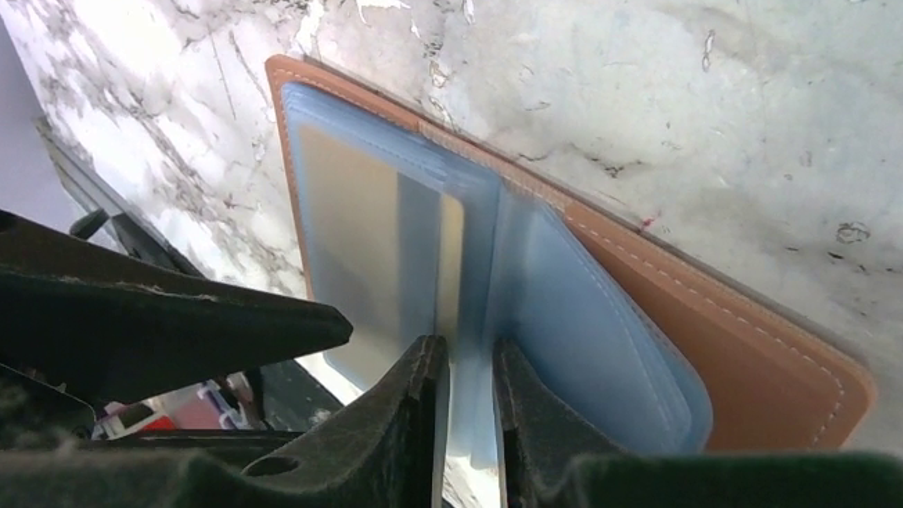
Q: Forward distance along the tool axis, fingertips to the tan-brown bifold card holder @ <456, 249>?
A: 1.2 centimetres
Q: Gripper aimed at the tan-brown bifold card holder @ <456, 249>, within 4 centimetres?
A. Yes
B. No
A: A.
